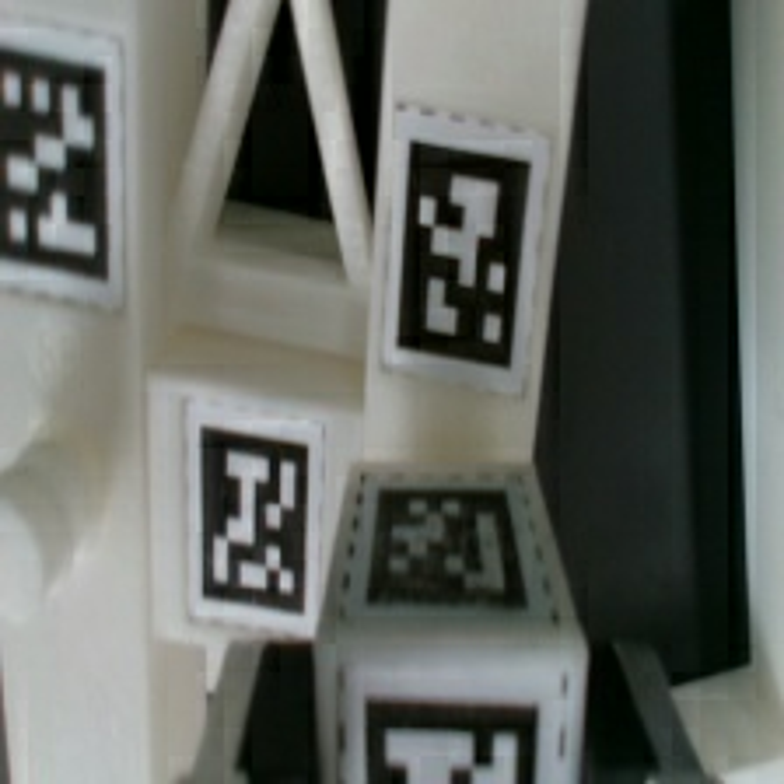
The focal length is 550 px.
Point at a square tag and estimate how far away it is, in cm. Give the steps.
Pixel: (470, 194)
Edge pixels: (393, 244), (533, 259)
Size in pixels = sqrt((533 - 393)^2 + (259 - 244)^2) = 141 px
True size: about 2.4 cm
Distance = focal length * true size / size in pixels = 550 * 2.4 / 141 = 9.4 cm
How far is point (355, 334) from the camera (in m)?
0.11
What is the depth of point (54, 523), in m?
0.10
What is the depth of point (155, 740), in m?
0.12
